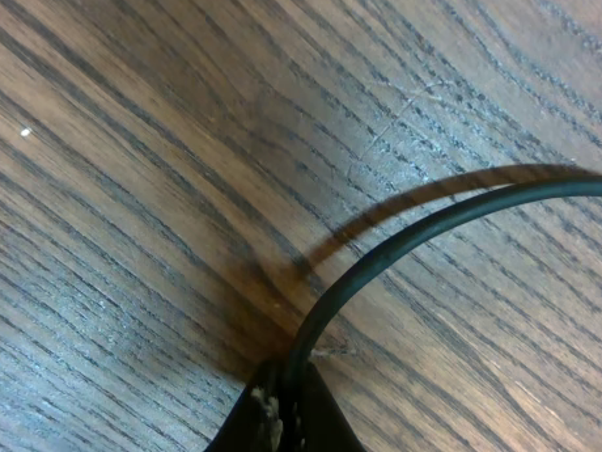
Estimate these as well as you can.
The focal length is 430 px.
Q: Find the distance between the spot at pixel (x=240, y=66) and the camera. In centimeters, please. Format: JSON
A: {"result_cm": 8.1}
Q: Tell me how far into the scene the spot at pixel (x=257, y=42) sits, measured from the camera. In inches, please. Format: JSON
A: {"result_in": 3.2}
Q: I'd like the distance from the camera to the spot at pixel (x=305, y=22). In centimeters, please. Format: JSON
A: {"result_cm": 8.1}
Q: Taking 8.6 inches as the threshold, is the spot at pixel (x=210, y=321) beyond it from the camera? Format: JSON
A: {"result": false}
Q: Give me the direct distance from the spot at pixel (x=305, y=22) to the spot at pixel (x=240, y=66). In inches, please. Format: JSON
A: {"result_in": 0.6}
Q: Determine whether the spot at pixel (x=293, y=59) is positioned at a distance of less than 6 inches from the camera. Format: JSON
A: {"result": true}
